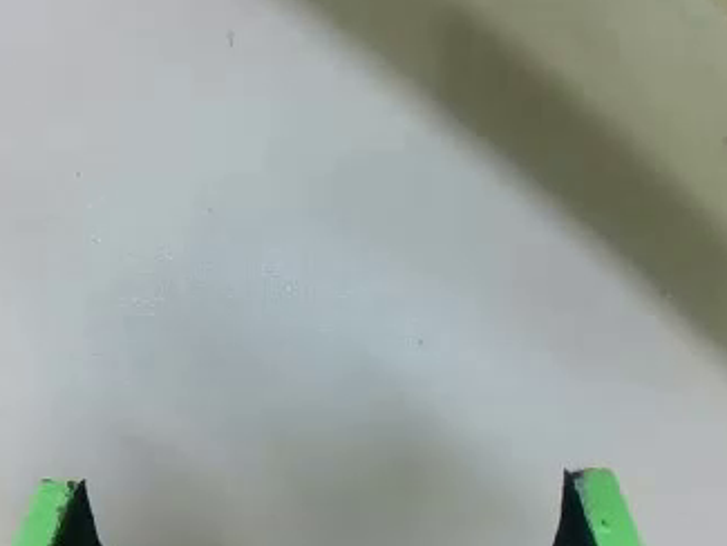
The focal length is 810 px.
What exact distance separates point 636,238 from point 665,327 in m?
0.032

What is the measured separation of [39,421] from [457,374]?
130mm

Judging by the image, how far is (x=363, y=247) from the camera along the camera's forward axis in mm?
247

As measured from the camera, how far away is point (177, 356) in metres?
0.234

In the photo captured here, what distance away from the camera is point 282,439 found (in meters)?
0.238

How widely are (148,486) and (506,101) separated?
16.7 cm

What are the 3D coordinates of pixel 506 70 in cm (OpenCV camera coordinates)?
(4.8, -6.7, 26.1)

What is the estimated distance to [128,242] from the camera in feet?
0.768

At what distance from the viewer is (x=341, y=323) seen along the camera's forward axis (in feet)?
0.801

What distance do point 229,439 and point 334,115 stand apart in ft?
0.344

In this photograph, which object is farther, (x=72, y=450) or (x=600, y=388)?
(x=600, y=388)

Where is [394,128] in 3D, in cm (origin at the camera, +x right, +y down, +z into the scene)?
(1.0, -4.6, 25.2)

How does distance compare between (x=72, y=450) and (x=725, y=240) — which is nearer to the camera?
(x=72, y=450)

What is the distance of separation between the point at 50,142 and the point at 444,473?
6.29 inches

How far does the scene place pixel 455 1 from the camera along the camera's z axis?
0.259m

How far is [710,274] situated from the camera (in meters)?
0.270

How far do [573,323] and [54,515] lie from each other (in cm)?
18.4

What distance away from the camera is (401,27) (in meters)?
0.255

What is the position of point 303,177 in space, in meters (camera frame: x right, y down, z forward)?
(-0.018, -0.029, 0.245)

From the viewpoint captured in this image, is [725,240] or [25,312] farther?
[725,240]

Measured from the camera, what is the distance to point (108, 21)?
238 mm
